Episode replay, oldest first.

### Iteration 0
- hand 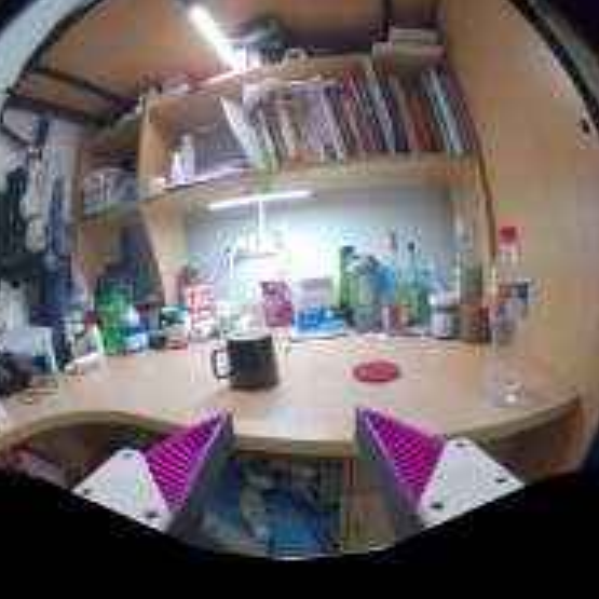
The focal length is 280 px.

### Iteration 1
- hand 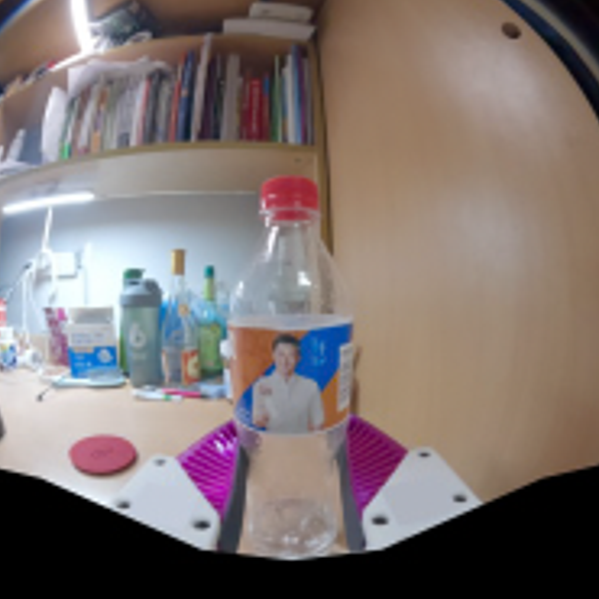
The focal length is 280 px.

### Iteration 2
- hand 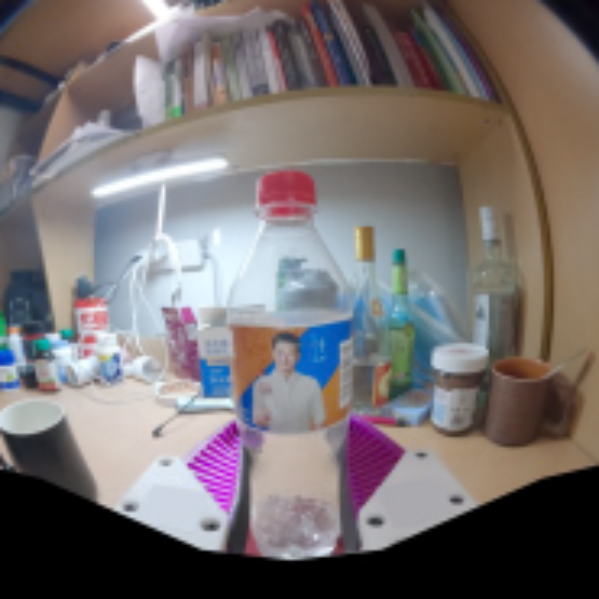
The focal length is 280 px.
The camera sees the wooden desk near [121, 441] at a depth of 290 mm.
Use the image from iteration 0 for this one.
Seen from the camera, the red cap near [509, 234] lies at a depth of 300 mm.
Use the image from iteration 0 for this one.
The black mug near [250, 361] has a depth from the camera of 477 mm.
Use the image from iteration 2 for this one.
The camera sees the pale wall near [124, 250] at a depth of 767 mm.
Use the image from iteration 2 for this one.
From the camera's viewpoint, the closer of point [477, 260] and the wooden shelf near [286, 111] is the wooden shelf near [286, 111].
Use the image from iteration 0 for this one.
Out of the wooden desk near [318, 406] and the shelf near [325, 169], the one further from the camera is the shelf.
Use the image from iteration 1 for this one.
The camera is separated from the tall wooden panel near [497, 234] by 174 mm.
